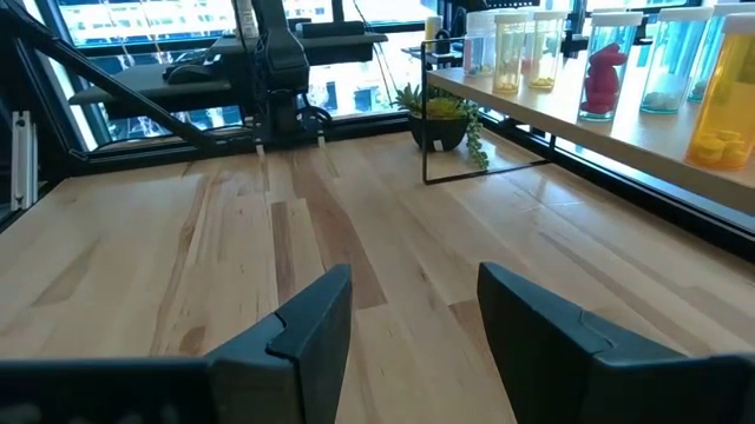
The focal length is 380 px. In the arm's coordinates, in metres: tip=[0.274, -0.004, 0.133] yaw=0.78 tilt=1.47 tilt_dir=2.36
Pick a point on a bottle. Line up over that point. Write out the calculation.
Bottle: at (720, 151)
Spot straight below the gripper: below the picture
Error right in the picture ≈ 0.139 m
Error up in the picture ≈ 0.075 m
Picture right, in the arm's axes = (cos(yaw), sin(yaw)) = (cos(0.78), sin(0.78)) = (0.711, 0.703)
Picture up, in the arm's axes = (-sin(yaw), cos(yaw)) = (-0.703, 0.711)
Move = error right × picture right + error up × picture up = 0.139 × (0.711, 0.703) + 0.075 × (-0.703, 0.711) = (0.046, 0.151) m
New position = tip + move = (0.274, -0.004) + (0.046, 0.151) = (0.320, 0.147) m
Length of the move = √(0.046² + 0.151²) = 0.158 m
Lined up before moving (within 0.02 m)? 0.158 ≥ 0.02, so no
